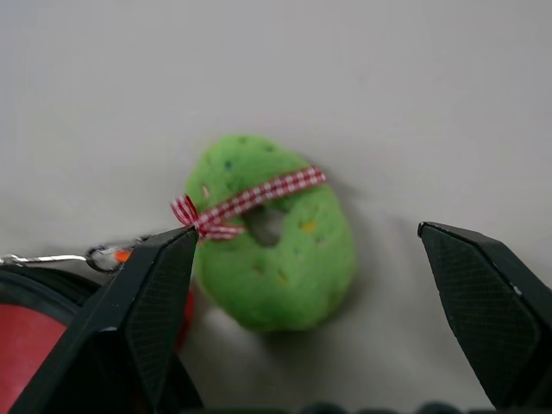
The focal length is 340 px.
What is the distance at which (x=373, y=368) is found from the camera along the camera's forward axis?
104 mm

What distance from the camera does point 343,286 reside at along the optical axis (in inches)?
4.17

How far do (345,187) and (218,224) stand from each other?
4.9 centimetres

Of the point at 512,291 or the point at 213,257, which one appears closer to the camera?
the point at 512,291

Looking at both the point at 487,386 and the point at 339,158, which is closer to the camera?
the point at 487,386

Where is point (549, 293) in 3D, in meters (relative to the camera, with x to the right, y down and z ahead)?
(0.053, 0.017, 0.064)

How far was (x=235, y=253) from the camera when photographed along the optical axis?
0.360ft

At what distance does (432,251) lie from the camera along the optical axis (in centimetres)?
9.7

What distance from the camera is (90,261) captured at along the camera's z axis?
12.7 cm

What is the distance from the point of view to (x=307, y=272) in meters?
0.104

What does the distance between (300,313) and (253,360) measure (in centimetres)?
2.7

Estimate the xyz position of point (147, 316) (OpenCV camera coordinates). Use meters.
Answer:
(-0.024, 0.021, 0.066)

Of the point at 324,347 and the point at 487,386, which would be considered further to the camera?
the point at 324,347

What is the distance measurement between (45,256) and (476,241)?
14.9 cm

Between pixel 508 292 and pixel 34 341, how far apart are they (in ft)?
0.445

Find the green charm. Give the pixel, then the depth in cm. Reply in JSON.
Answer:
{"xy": [272, 234], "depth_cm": 11.8}

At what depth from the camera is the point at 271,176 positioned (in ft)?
0.362

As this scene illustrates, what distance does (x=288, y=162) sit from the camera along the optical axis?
112 mm
